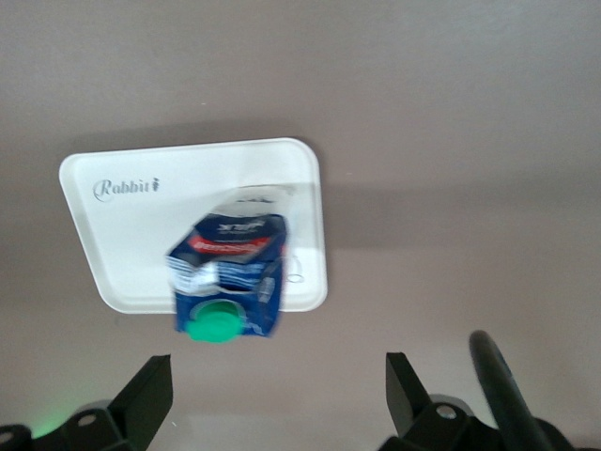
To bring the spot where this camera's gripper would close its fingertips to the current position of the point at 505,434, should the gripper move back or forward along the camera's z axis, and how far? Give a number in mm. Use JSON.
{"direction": "back", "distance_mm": 70}

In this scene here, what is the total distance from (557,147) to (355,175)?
0.206m

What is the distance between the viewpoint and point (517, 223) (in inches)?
15.87

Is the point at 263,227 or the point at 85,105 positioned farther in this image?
the point at 85,105

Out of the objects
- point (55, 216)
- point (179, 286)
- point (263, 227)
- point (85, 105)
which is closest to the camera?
point (179, 286)

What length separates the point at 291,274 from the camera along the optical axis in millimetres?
450

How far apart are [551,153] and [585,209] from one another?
7.8cm

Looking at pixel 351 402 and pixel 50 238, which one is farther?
pixel 351 402

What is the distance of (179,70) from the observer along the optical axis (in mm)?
377

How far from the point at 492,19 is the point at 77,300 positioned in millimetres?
600

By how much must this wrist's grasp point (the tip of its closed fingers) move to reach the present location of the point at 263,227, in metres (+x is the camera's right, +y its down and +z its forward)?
(-0.020, -0.059, 0.121)

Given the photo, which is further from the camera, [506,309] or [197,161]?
[506,309]

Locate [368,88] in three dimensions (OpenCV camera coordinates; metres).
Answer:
(0.066, -0.139, 0.365)

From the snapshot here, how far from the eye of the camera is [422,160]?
0.388m

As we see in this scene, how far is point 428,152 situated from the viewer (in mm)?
384

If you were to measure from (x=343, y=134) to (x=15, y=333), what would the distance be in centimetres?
56.7

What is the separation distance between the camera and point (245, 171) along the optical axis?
1.331 feet

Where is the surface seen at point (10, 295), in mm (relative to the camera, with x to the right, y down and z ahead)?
(-420, 98, 517)

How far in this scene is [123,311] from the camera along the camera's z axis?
1.652 feet

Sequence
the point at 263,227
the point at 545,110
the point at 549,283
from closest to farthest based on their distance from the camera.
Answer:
the point at 263,227 < the point at 545,110 < the point at 549,283

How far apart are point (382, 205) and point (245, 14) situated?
241 millimetres

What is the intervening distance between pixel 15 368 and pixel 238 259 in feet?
1.904

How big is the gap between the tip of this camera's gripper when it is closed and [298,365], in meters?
0.379

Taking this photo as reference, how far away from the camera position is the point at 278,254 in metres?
0.260

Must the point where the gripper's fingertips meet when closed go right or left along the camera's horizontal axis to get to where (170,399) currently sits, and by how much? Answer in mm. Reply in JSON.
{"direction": "left", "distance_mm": 43}

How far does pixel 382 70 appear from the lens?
358 millimetres

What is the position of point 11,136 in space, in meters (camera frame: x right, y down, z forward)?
(-0.342, -0.106, 0.423)
